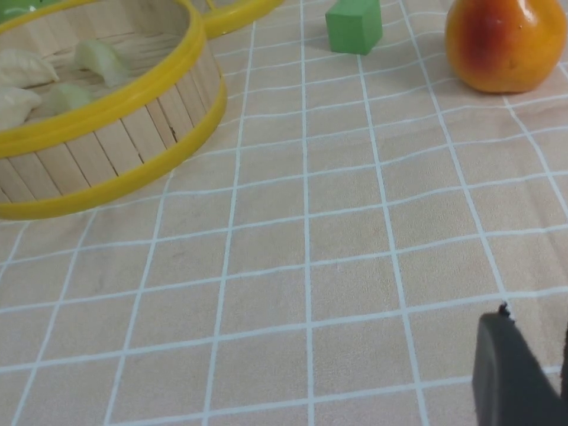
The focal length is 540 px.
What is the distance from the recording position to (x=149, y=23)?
50.9 centimetres

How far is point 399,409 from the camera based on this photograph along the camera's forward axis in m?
0.229

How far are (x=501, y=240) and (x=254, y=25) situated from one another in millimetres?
365

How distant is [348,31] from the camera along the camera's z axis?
446 mm

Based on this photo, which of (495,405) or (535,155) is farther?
(535,155)

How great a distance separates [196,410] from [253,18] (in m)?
0.417

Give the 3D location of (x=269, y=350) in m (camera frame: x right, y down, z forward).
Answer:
(-0.007, 0.068, 0.266)

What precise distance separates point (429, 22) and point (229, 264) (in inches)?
11.65

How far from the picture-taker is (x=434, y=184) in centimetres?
32.2

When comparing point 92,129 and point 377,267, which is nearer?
point 377,267

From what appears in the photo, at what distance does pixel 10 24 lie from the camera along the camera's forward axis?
497 mm

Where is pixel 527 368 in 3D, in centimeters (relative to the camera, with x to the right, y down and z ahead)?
(4.2, 2.7, 9.1)

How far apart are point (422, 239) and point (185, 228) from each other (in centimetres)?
15.0

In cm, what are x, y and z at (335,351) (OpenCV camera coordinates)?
(2.5, 6.7, 25.7)

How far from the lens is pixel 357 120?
1.274 ft

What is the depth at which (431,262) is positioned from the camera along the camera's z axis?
0.280 meters

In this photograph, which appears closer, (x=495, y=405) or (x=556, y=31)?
(x=495, y=405)

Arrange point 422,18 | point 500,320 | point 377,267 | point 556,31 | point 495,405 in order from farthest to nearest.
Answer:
point 422,18 > point 556,31 > point 377,267 > point 500,320 > point 495,405

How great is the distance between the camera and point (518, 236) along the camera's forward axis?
10.97 inches

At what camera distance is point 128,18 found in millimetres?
514

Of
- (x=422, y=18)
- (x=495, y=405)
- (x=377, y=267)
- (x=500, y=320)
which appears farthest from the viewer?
(x=422, y=18)

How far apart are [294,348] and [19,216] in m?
0.242

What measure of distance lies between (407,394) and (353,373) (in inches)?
1.05
